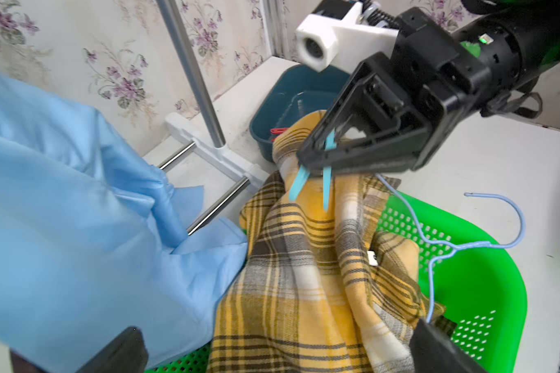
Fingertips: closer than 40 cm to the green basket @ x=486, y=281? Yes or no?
yes

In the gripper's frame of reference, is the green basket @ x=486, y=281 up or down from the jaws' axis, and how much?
down: 11.4 cm

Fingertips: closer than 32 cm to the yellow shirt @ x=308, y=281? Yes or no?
yes

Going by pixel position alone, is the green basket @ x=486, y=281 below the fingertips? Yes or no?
no

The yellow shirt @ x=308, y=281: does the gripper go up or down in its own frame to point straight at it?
down

